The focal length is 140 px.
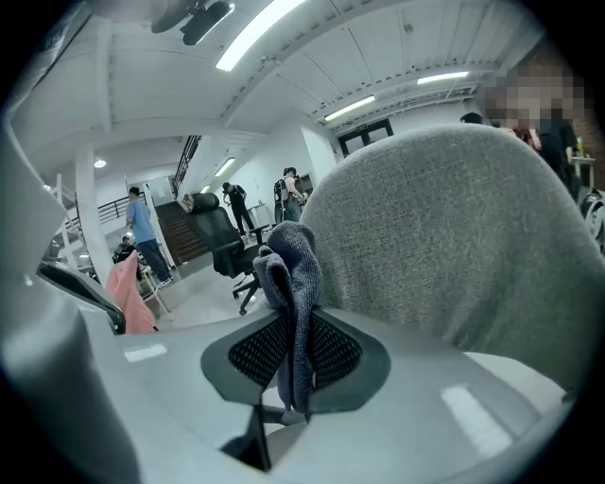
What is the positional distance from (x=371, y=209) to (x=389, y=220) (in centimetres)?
2.1

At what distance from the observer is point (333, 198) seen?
14.9 centimetres

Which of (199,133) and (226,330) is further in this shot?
(199,133)

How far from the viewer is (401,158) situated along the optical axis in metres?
0.116

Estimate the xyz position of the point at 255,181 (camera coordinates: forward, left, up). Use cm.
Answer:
(379.8, 126.6, 163.7)

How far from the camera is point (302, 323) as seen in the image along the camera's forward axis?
9.0cm

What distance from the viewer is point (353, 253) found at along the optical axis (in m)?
0.146

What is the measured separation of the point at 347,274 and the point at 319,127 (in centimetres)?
449.8

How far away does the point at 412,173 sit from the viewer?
112mm

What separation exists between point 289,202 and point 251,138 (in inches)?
96.39

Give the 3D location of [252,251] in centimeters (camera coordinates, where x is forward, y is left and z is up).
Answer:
(126.2, 43.3, -12.0)

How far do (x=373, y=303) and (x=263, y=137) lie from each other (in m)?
4.148

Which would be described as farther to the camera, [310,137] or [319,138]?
[319,138]

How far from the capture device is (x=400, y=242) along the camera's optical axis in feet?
0.415

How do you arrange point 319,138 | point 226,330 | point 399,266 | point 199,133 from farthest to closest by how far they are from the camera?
point 319,138
point 199,133
point 399,266
point 226,330

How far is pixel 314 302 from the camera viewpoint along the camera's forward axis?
0.095 meters

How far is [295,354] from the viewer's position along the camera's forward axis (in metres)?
0.085
